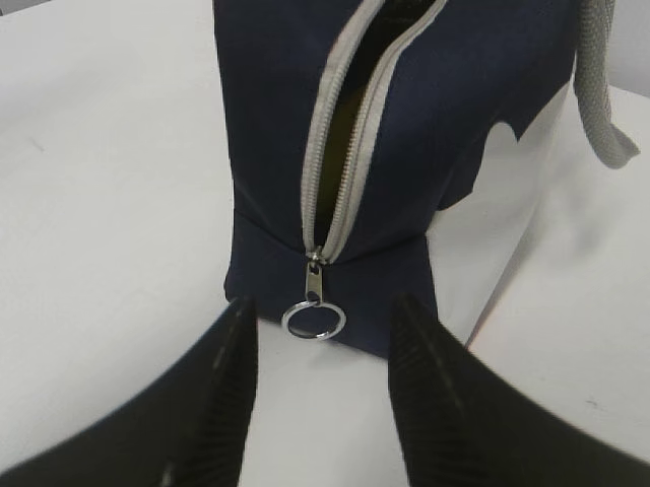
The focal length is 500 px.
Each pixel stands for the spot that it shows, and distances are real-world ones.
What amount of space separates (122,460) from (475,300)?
0.785 ft

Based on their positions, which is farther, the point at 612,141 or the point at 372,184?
the point at 612,141

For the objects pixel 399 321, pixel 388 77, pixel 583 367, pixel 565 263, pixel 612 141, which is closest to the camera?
pixel 399 321

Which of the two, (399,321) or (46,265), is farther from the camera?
(46,265)

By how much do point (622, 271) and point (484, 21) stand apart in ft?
0.760

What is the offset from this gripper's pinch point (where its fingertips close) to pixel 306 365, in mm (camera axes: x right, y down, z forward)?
(-11, 55, 161)

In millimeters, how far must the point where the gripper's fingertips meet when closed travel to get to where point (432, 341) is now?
35

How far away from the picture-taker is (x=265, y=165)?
0.641ft

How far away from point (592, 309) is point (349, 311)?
167 millimetres

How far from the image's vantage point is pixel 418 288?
240 mm

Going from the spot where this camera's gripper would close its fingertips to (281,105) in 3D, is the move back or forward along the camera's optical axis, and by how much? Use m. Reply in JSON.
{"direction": "forward", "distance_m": 0.059}

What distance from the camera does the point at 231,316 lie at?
0.105 m

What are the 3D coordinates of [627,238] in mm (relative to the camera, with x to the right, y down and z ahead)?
(210, 10, 351)

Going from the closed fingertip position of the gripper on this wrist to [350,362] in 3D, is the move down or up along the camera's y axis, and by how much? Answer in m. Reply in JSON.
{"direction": "down", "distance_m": 0.053}

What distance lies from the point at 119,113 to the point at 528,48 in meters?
0.414

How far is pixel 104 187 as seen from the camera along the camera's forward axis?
0.399 meters

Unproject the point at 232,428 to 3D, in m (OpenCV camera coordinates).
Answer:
(-0.018, 0.038, 0.092)

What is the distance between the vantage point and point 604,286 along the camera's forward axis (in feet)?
1.053

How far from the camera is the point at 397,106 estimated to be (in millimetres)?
169

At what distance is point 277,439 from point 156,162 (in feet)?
0.859

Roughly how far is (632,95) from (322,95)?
1.458 ft

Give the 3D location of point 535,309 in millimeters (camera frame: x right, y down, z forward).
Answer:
(128, 53, 309)

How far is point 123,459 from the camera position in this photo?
0.199ft

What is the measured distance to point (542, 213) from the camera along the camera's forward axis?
1.219ft

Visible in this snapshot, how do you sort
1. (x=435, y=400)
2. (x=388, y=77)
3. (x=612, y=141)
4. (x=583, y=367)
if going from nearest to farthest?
(x=435, y=400), (x=388, y=77), (x=612, y=141), (x=583, y=367)

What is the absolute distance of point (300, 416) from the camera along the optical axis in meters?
0.261

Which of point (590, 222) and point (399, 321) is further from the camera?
point (590, 222)
